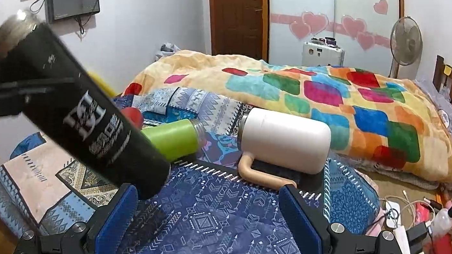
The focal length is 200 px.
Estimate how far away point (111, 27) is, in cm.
131.5
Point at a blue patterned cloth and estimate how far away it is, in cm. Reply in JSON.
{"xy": [213, 231], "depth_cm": 21.8}
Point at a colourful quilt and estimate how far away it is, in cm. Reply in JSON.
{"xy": [325, 102], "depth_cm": 61.2}
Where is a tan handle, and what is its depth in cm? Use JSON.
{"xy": [261, 178], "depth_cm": 27.3}
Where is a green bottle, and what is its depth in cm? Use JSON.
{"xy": [171, 137], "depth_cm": 31.2}
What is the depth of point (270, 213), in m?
0.235
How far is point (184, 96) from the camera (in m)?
0.636
